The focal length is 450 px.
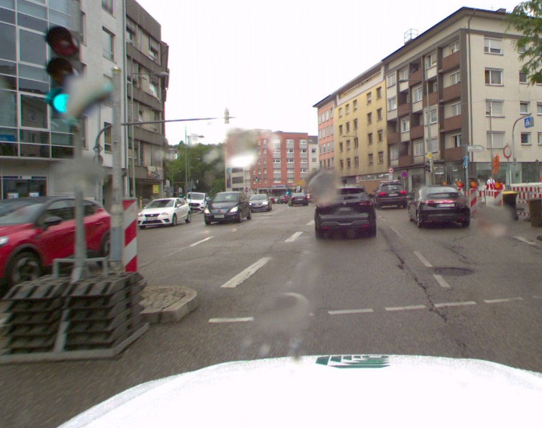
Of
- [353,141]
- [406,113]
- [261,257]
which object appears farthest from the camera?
[353,141]

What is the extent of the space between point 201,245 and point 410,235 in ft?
20.4

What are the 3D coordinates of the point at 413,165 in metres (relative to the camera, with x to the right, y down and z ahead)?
(16.09, -5.31, 47.43)

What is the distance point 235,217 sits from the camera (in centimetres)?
2266

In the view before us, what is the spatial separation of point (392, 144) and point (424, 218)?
40.4 meters

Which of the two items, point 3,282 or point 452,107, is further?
point 452,107

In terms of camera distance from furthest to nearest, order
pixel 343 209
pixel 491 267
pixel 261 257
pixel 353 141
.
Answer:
pixel 353 141 → pixel 343 209 → pixel 261 257 → pixel 491 267

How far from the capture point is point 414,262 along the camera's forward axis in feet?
27.8

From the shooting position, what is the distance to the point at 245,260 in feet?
32.6

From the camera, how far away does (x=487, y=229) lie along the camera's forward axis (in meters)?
13.1

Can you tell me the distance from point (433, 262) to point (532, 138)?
38348 mm

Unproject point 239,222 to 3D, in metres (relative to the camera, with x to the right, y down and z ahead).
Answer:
(-1.31, 0.41, 22.74)

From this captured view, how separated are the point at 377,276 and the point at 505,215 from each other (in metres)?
10.4

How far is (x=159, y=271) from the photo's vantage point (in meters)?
6.68

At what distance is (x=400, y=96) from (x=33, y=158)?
128ft

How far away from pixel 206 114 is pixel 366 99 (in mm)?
39869

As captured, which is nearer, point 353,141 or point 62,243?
point 62,243

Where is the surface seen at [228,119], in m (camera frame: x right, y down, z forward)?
(-2.09, -5.06, 24.66)

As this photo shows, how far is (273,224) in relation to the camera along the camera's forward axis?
2050 cm

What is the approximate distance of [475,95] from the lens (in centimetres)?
3731

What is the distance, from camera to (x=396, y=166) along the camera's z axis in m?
51.0

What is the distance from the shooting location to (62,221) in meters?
8.75

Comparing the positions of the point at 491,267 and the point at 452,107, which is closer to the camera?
the point at 491,267
